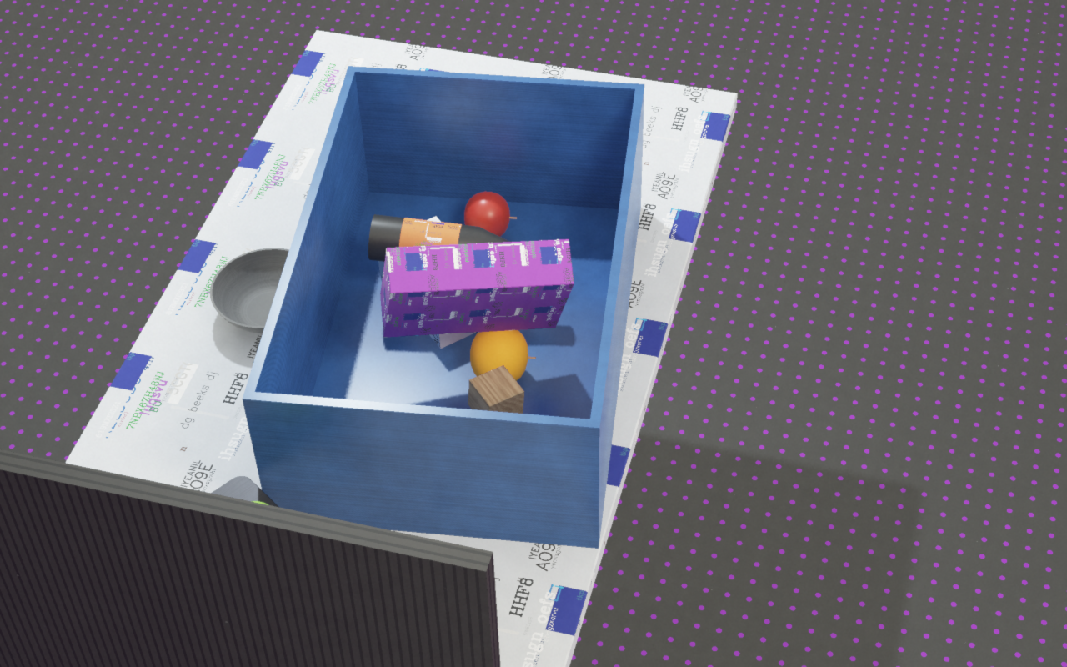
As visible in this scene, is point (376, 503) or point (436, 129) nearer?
point (376, 503)

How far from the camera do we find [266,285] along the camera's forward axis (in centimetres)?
237.4

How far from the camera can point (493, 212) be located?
93.86 inches

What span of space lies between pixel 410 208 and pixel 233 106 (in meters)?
1.415

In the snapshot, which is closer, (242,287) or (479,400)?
(479,400)

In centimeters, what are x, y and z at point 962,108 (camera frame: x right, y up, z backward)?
(91.1, 47.7, -371.7)

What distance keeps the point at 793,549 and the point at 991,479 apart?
384mm

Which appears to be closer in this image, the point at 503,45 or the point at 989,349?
the point at 989,349

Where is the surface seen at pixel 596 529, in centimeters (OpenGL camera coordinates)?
(7.3, -22.9, -204.2)

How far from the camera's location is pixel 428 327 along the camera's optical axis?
2161mm

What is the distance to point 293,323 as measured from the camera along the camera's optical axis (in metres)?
2.114

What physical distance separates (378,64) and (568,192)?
1.453 feet

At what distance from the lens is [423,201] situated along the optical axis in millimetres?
2490

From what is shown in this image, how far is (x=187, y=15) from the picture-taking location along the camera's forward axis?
4007 millimetres

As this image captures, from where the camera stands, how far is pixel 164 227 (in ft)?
11.543

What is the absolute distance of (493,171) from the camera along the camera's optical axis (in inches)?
96.35

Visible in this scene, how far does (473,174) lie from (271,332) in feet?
1.761
